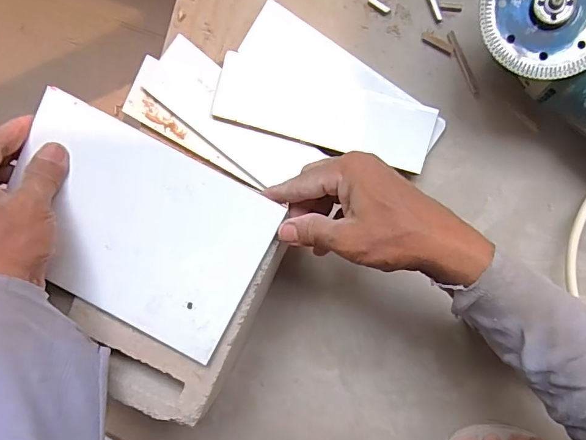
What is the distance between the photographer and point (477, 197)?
16.12 inches

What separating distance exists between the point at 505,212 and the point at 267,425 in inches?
12.69

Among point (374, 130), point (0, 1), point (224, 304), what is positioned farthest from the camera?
point (0, 1)

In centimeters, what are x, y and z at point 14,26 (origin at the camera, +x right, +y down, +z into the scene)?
(-36.0, -24.9, 62.7)

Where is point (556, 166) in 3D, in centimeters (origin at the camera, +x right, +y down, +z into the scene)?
(24.0, -4.8, 39.2)

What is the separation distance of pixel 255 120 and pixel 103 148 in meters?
0.136

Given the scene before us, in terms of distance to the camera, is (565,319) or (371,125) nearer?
(565,319)

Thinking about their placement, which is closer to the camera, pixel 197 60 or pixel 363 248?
pixel 363 248

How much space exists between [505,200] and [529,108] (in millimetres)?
84

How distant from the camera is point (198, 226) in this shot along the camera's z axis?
1.128 feet

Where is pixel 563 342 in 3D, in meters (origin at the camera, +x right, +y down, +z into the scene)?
(0.161, 0.073, 0.249)

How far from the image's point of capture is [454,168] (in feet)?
1.348

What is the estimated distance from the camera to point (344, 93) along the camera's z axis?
41.4 centimetres

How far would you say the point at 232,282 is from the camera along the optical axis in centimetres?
34.2

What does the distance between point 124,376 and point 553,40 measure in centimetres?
41.8

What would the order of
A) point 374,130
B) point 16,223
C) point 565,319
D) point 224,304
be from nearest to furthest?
point 565,319 → point 16,223 → point 224,304 → point 374,130

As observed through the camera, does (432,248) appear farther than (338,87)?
No

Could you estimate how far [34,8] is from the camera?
63.3 centimetres

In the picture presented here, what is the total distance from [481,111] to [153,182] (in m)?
0.289

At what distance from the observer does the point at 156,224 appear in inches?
13.73

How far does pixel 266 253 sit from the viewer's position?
1.112 feet

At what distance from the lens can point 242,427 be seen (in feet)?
1.516

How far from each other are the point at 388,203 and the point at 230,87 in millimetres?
217
